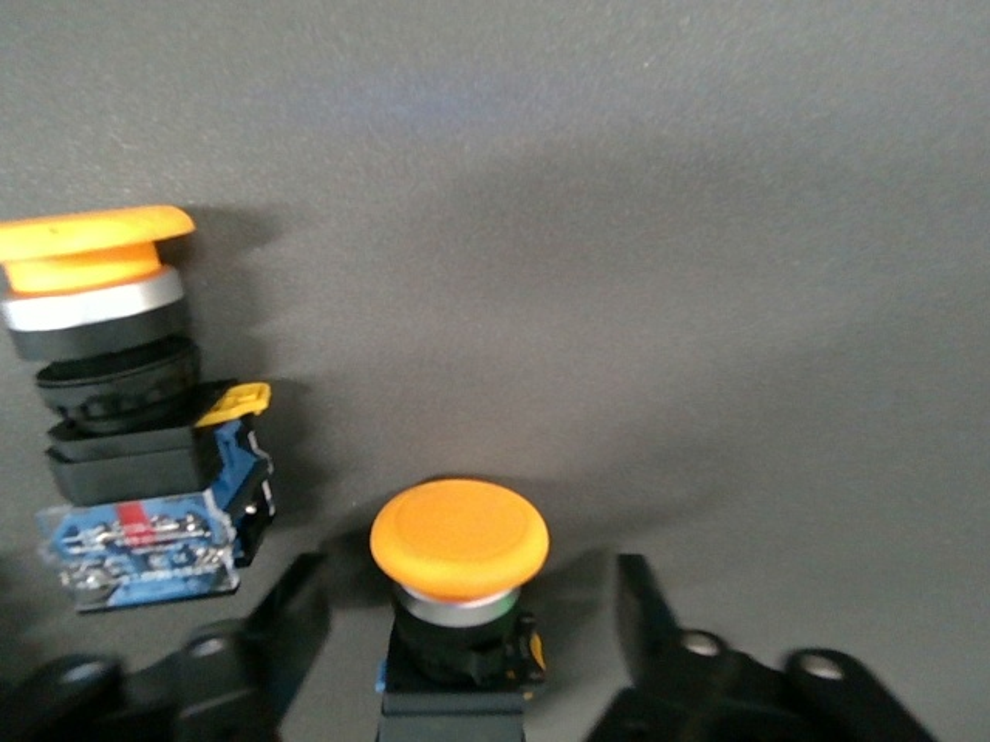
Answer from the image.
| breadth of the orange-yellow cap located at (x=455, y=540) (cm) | 3.8 |
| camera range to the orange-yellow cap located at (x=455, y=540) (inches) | 5.0 |
